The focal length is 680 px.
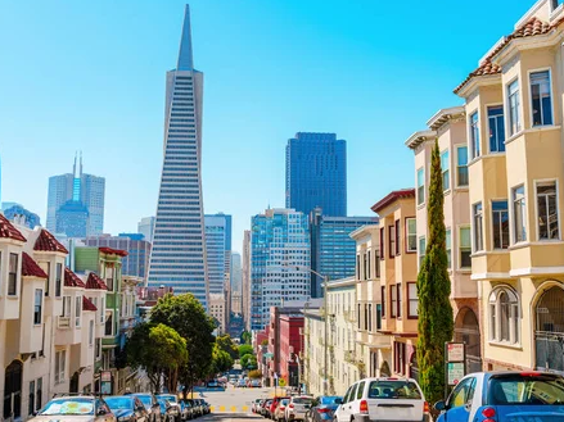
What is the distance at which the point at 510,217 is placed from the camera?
21.0 meters

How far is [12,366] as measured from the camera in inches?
1206

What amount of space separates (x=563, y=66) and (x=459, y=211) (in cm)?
877

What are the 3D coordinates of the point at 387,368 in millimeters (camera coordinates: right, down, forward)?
(6243, 9366, 40255)

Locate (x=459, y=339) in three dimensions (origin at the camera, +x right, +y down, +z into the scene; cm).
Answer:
(743, 539, 2852)

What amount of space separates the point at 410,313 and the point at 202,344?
1225 inches

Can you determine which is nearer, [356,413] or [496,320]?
[356,413]

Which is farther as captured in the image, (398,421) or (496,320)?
(496,320)

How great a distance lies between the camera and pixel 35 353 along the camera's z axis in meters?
33.1

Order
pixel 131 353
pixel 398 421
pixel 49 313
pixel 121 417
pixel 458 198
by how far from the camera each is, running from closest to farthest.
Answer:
pixel 398 421, pixel 121 417, pixel 458 198, pixel 49 313, pixel 131 353

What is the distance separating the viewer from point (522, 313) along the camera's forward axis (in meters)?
21.4

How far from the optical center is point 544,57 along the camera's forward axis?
2014cm

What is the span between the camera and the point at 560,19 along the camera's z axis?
19528 millimetres

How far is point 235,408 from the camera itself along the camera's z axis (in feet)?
234

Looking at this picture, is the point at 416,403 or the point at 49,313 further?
the point at 49,313

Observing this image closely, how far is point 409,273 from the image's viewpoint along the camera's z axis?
3405 cm

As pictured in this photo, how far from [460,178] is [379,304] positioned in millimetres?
14281

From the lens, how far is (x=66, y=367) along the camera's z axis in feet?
133

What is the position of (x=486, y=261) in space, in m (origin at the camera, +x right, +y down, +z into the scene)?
(6.77, 1.66, 22.57)

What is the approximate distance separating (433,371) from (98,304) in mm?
29666

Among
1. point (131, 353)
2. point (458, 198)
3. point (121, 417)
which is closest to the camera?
point (121, 417)

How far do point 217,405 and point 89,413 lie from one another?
63.8 meters

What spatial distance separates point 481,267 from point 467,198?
4.87 m
